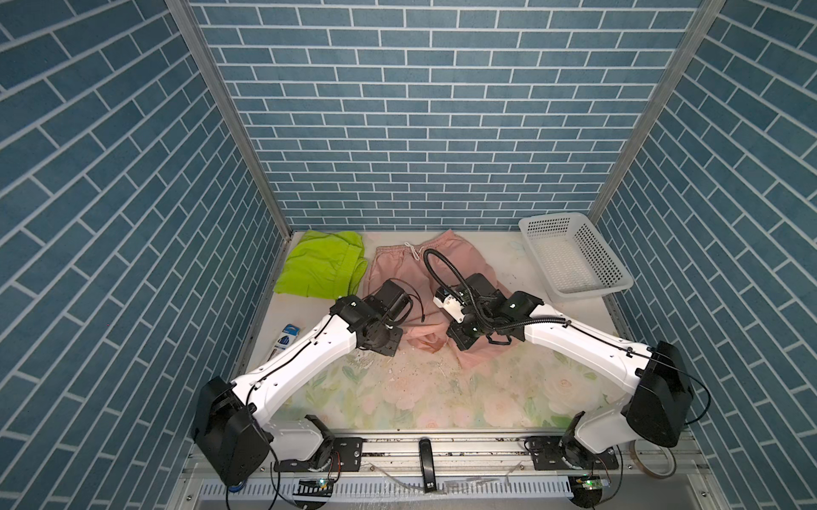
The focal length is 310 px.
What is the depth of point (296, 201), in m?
1.18
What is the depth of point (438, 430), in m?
0.80
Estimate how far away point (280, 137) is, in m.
0.98
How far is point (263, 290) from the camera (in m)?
1.13
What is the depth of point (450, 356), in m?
0.91
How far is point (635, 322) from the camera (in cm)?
99.2
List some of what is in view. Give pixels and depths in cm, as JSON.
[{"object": "white plastic basket", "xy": [577, 262], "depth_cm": 115.8}, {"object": "black handle on rail", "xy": [426, 451], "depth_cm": 71.8}]
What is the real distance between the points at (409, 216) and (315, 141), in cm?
43.2
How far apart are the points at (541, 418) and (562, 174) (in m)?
0.78
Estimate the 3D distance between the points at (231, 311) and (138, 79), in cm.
59.6
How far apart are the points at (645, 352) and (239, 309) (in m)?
1.03
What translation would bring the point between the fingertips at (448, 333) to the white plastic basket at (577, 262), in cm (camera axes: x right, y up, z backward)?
50.5, 18.3, -34.9
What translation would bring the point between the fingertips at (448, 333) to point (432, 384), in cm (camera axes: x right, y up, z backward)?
-4.0, -15.5, -5.7
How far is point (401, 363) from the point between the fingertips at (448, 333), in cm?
19.3
